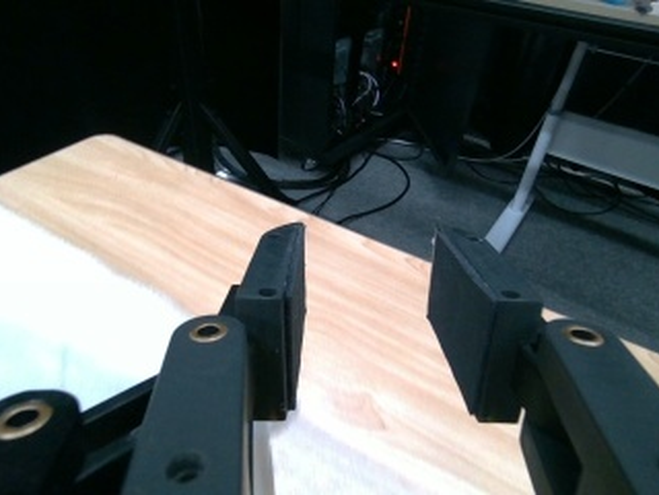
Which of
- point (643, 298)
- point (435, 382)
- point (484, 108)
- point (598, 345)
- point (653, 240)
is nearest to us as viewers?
point (598, 345)

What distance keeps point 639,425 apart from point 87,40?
1.41m

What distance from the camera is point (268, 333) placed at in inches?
2.92

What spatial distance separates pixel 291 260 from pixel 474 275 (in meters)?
0.03

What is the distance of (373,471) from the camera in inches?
11.01

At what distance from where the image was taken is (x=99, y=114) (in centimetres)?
127.6

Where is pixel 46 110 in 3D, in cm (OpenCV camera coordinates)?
(-72.8, -35.3, 114.9)

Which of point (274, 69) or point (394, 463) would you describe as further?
point (274, 69)

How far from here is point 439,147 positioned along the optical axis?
64.99 inches

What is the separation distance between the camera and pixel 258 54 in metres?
1.49

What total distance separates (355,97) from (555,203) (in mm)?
873

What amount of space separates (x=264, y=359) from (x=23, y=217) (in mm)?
487

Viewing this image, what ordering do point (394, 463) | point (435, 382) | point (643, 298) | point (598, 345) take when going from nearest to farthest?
point (598, 345) < point (394, 463) < point (435, 382) < point (643, 298)

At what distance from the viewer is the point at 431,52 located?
170.4 cm

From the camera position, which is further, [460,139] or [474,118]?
[474,118]

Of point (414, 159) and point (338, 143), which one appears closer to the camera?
point (338, 143)

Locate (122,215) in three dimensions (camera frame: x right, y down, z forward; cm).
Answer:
(-21.6, -3.3, 46.9)

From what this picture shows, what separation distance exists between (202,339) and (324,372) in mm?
278

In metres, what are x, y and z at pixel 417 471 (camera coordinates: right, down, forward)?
(0.055, 0.141, 0.281)

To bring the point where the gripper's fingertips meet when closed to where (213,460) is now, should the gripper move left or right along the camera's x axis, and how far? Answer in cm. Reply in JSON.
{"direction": "left", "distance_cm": 2.2}

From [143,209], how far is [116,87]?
1.00 m

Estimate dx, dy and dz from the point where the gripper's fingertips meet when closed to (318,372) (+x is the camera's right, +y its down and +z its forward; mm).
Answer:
(-18, 86, 221)

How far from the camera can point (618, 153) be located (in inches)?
54.24

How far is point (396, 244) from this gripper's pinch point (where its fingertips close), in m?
1.36

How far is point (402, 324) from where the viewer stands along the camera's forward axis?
14.67 inches

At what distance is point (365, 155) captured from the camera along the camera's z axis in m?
1.92

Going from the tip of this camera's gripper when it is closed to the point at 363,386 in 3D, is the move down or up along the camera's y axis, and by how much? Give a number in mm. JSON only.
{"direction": "down", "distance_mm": 95}
